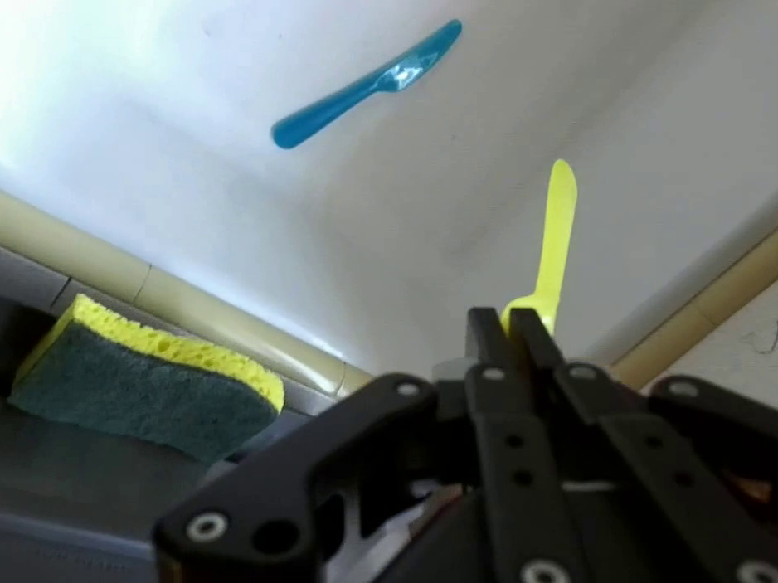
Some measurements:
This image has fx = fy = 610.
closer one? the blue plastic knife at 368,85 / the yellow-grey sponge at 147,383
the yellow-grey sponge
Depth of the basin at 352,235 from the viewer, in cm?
55.8 centimeters
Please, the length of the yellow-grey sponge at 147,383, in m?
0.117 meters
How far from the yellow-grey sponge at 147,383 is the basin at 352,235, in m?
0.288 meters
